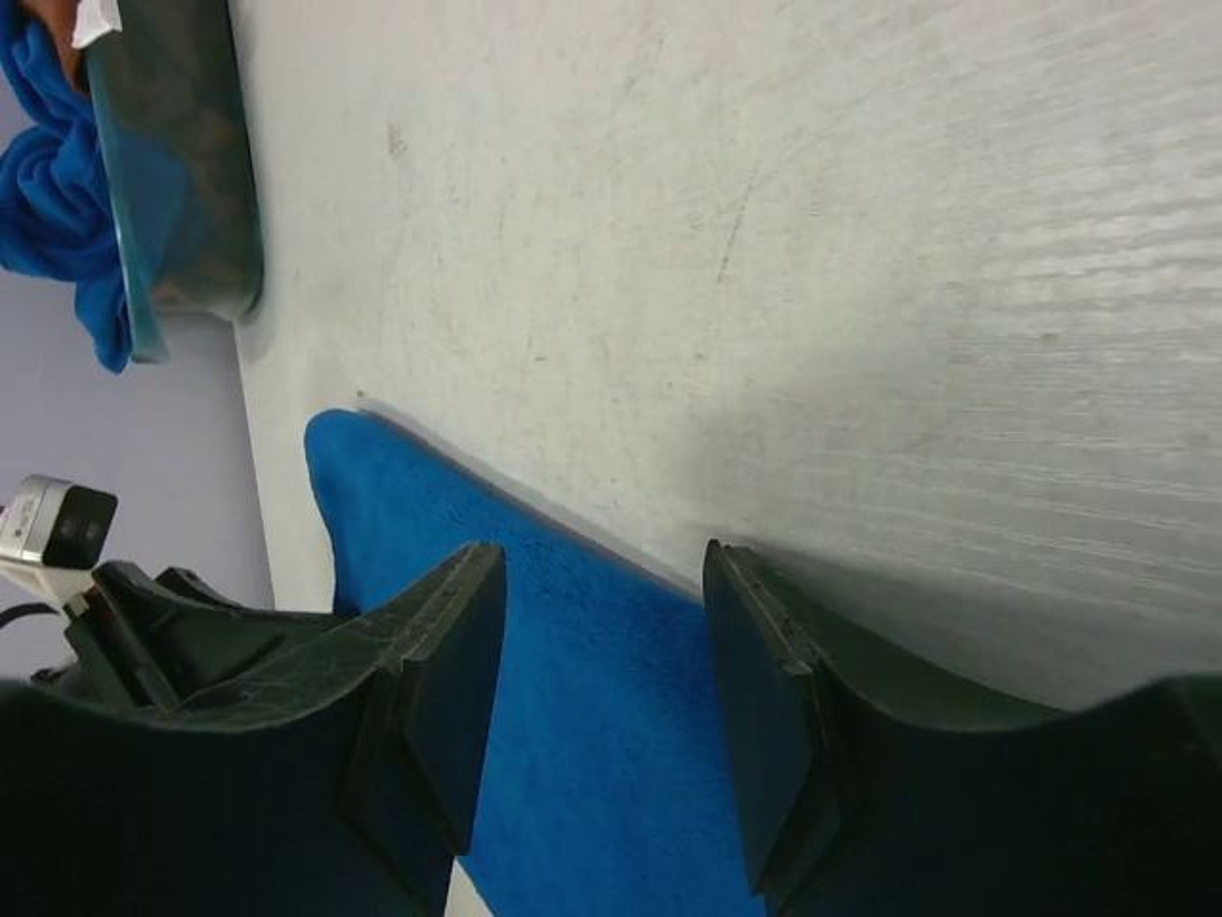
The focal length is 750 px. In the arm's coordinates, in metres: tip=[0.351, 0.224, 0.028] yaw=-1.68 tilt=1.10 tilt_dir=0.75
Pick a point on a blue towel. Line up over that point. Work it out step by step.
Blue towel: at (604, 816)
Where the gripper would land: (688, 527)
Offset right in the image ≈ -0.024 m
Offset up in the image ≈ -0.087 m
Image right, in the arm's axes = (cos(yaw), sin(yaw)) = (cos(-1.68), sin(-1.68)) = (-0.109, -0.994)
Image up, in the arm's axes = (-sin(yaw), cos(yaw)) = (0.994, -0.109)
Move = offset right * image right + offset up * image up = -0.024 * (-0.109, -0.994) + (-0.087) * (0.994, -0.109) = (-0.084, 0.033) m
Target = tip + move = (0.351, 0.224) + (-0.084, 0.033) = (0.267, 0.257) m
Length of the move = sqrt((-0.084)^2 + 0.033^2) = 0.090 m
Lined up already (within 0.02 m)? 0.090 >= 0.02, so no
